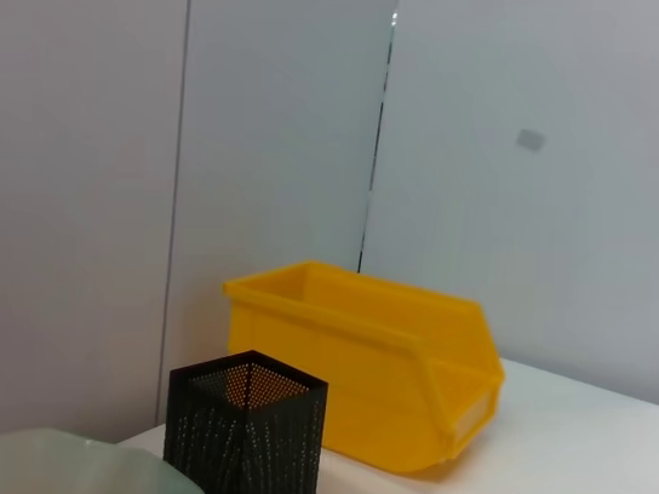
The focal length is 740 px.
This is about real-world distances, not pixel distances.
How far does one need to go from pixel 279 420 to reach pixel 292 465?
3.8 centimetres

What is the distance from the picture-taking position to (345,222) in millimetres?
925

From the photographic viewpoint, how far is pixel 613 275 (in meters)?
0.846

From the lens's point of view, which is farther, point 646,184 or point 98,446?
point 646,184

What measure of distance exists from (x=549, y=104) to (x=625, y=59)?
3.55 inches

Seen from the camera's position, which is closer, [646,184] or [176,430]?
[176,430]

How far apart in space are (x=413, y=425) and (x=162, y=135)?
300 mm

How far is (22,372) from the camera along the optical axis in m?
0.519

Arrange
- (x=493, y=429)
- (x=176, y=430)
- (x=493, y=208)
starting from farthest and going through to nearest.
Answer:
(x=493, y=208) > (x=493, y=429) > (x=176, y=430)

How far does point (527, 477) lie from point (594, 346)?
315mm

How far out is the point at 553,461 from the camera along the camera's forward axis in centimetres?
63.3

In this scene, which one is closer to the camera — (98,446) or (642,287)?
(98,446)

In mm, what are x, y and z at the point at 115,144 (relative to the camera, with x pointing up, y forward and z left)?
(76, 552, 158)

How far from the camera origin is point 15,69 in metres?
0.467

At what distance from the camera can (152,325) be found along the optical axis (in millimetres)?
627

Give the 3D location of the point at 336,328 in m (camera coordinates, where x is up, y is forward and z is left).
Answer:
(-0.064, 0.570, -0.005)

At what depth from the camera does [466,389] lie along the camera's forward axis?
648 mm

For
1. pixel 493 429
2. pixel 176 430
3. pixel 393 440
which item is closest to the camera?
pixel 176 430

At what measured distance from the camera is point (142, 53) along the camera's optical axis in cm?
55.6

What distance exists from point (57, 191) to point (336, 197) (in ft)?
1.381

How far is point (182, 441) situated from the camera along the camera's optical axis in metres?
0.443

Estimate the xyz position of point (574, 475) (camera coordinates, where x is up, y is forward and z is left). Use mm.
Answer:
(-190, 612, -203)

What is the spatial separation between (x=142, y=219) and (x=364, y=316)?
229 mm
